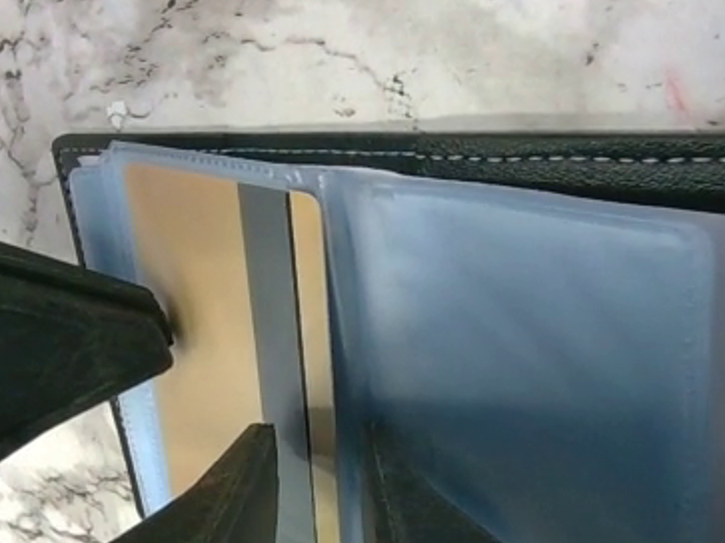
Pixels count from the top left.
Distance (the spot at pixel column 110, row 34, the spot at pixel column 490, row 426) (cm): 11
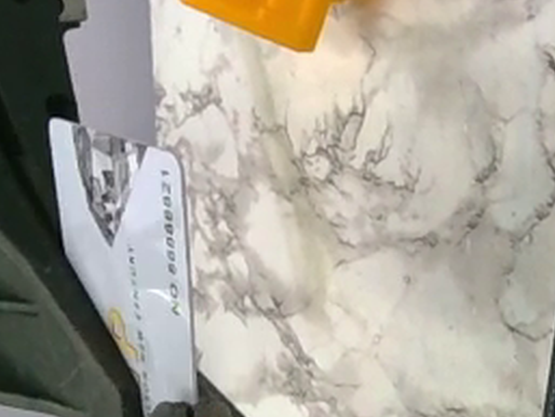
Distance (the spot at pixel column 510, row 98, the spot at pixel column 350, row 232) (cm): 14
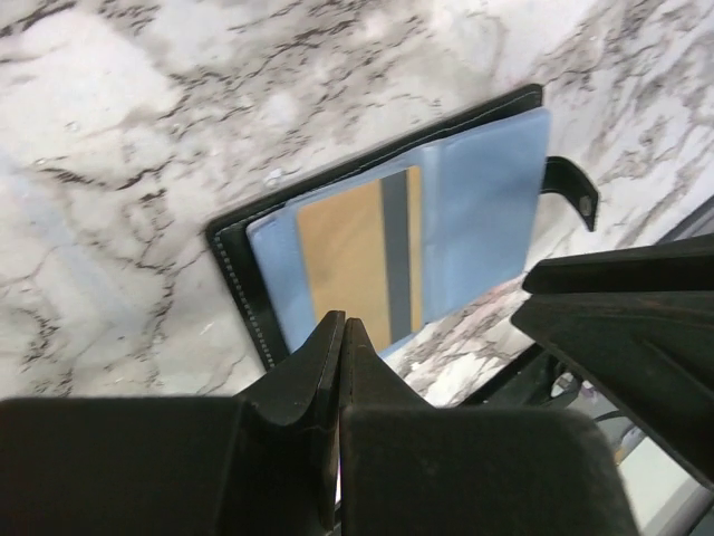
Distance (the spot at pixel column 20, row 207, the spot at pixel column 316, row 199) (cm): 8
